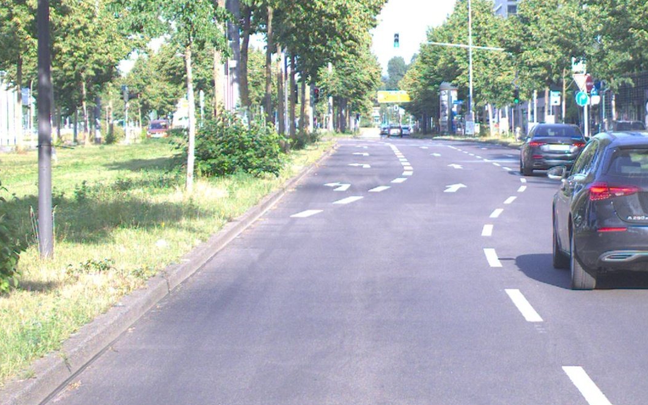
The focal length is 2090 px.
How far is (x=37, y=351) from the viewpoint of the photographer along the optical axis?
12.0 m

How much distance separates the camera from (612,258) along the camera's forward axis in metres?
18.0

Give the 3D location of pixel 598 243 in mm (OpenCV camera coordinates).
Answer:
(2424, 361, 18486)

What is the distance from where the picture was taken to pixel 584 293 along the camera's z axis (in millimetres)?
18427

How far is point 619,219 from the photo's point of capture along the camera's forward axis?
58.3 feet

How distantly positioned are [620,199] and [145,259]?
4577 mm

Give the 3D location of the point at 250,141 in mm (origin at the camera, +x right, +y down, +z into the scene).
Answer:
(-1573, -1316, 45069)

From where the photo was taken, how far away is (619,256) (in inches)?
699

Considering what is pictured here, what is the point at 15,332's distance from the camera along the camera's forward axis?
42.6 feet

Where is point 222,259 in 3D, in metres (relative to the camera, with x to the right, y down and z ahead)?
(-1.07, 0.60, 22.12)

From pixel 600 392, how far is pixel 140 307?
456cm

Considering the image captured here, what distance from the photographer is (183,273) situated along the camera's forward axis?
61.1 feet

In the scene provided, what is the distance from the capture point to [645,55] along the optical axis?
217 feet

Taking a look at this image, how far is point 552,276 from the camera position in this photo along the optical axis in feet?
66.1

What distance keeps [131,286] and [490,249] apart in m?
8.01
